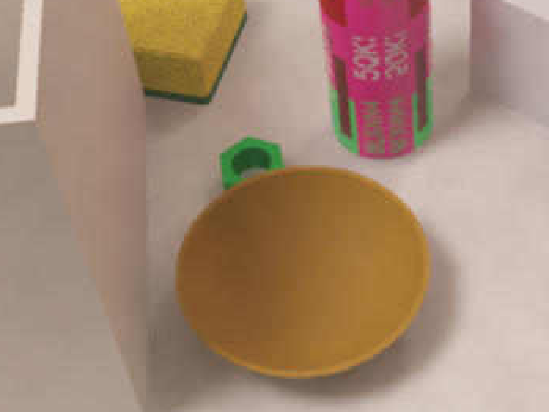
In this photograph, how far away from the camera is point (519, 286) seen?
66.4 centimetres

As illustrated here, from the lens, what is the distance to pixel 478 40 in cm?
70.9

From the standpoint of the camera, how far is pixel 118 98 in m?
0.659

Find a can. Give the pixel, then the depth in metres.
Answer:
[376, 29], 0.638 metres

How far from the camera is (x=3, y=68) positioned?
719mm

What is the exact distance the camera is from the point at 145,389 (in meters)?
0.644

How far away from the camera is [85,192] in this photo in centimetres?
54.5

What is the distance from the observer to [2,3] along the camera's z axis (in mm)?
682

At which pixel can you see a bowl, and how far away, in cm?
[302, 271], 67.8 cm

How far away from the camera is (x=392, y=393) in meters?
0.636
